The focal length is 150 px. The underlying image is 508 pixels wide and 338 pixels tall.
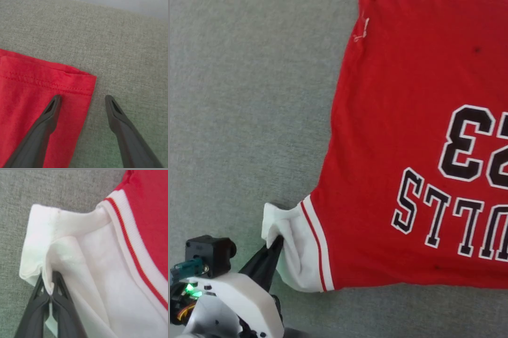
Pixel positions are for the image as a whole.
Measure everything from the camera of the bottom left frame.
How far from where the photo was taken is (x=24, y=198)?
0.089 m

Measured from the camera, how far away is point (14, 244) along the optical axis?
86 millimetres

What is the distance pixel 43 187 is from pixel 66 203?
18mm

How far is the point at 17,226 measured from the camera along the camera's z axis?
8.7 cm

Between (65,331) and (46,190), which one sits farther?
(46,190)

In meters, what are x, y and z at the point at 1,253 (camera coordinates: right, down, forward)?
(-0.050, 0.000, 0.084)

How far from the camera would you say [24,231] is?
0.290 ft

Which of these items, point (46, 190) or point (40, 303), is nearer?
point (40, 303)

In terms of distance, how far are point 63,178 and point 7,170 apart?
0.035 m

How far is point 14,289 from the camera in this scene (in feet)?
0.288

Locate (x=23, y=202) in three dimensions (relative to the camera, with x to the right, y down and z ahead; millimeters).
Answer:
(-37, -32, 88)

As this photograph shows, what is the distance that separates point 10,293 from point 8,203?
0.182 feet

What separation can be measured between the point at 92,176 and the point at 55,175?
0.085 ft

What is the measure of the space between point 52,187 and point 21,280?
0.062m

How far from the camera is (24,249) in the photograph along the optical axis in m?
0.088

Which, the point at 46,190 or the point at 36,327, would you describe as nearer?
the point at 36,327

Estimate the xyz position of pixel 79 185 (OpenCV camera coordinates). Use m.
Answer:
(-0.003, -0.046, 0.102)

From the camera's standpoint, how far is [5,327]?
87mm

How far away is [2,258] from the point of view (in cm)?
8.4

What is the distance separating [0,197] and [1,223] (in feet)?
0.053

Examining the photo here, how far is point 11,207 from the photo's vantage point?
8.6cm
